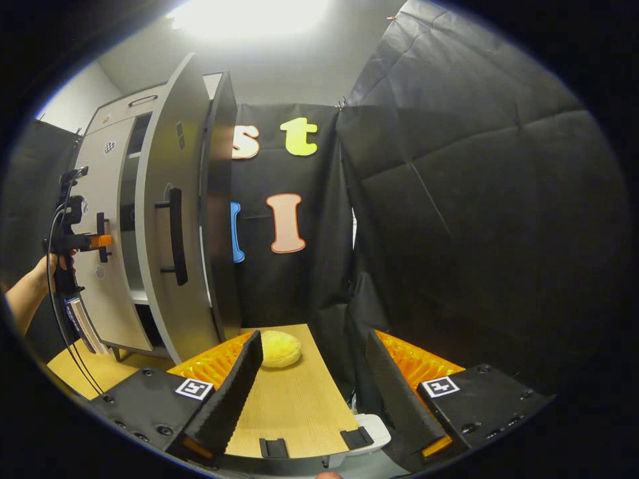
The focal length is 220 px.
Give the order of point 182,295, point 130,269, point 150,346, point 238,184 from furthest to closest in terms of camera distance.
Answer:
point 238,184
point 130,269
point 150,346
point 182,295

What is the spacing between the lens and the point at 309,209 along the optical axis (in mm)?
1033

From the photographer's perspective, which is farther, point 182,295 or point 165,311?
point 182,295

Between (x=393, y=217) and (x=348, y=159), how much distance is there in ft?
1.52

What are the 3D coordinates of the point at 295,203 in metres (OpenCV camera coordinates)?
(-0.113, -0.194, 1.013)

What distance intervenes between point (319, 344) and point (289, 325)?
0.22m

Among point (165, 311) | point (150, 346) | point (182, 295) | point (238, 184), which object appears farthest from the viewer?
point (238, 184)

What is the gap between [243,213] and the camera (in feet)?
3.12

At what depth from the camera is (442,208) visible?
38.3 centimetres

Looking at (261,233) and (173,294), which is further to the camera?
(261,233)

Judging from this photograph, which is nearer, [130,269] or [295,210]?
[130,269]

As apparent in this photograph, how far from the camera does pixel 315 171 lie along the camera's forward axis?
102.3 cm

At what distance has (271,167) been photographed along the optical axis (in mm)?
970

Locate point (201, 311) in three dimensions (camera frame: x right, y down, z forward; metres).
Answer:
(-0.244, 0.168, 0.373)

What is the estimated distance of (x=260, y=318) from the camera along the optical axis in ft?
3.33

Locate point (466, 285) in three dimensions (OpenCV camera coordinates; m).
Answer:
(0.288, 0.100, 0.340)

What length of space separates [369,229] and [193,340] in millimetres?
705

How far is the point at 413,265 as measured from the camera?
534mm

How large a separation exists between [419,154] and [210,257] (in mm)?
539

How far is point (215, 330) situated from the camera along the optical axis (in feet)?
1.47

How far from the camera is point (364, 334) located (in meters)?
0.91

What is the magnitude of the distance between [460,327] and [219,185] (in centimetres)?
73.4

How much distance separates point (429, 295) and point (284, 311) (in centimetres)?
77.9
